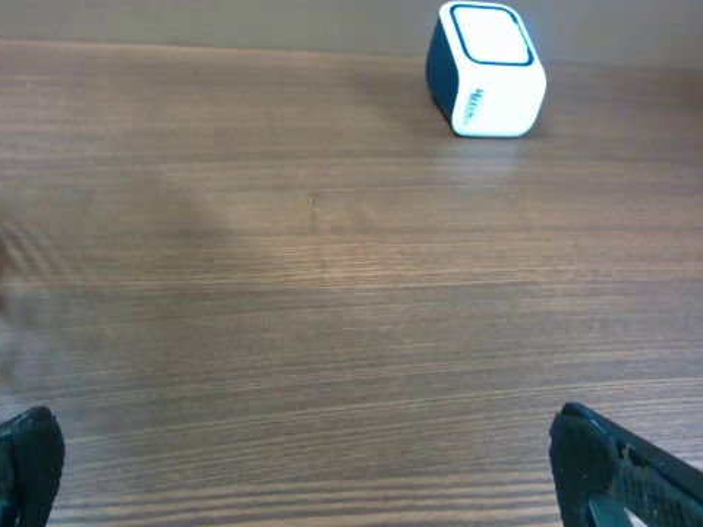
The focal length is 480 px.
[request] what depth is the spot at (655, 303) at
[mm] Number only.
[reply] 346
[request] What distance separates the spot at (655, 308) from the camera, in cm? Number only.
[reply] 34.3
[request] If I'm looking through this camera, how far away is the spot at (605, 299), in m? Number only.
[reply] 0.341
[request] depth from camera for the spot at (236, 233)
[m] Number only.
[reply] 0.328
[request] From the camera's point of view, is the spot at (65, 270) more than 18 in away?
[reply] no
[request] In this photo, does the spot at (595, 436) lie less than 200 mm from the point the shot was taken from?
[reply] yes
